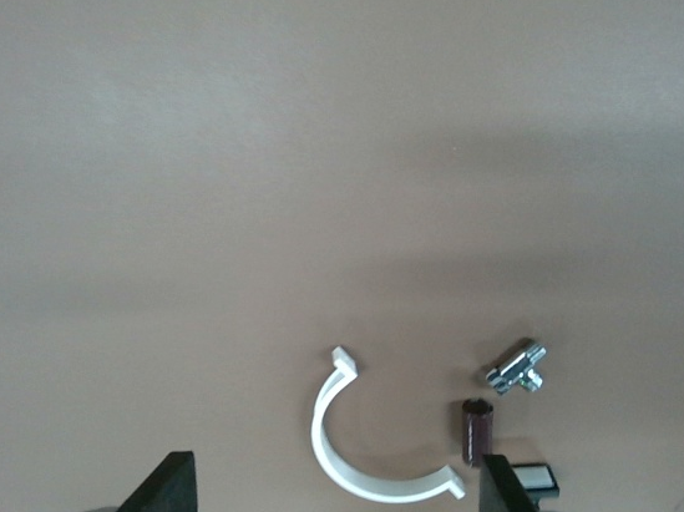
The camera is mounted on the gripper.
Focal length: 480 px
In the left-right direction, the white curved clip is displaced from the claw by 15 millimeters right.
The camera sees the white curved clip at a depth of 488 millimeters.
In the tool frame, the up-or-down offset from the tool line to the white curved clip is 159 millimeters down.
